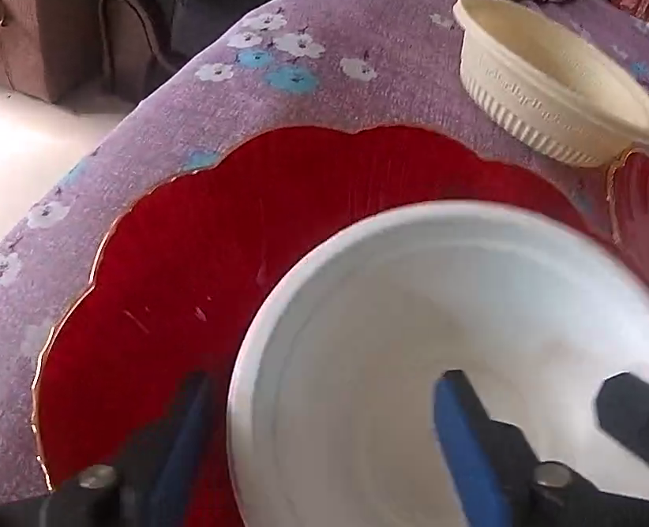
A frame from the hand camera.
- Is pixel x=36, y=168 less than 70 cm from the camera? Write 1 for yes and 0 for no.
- 0
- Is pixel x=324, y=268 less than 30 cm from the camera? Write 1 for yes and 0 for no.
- 1
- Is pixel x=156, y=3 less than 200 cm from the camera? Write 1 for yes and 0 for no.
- 1
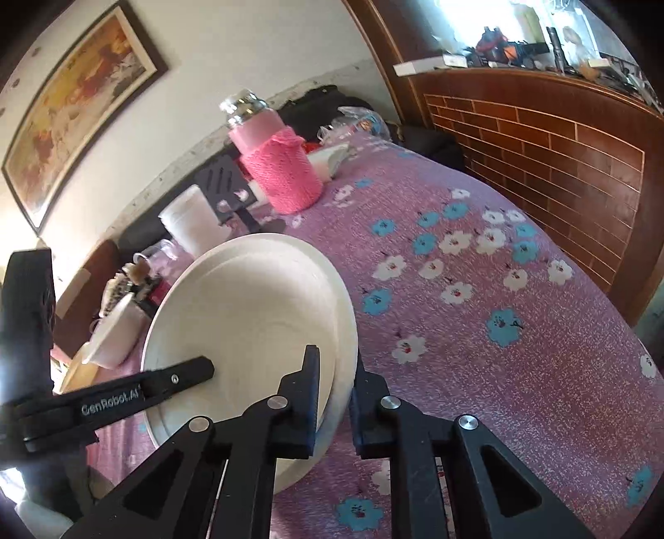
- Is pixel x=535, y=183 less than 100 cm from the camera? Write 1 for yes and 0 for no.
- 1
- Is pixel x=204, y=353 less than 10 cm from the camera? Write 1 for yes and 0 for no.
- 0
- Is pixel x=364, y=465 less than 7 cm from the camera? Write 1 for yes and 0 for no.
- 0
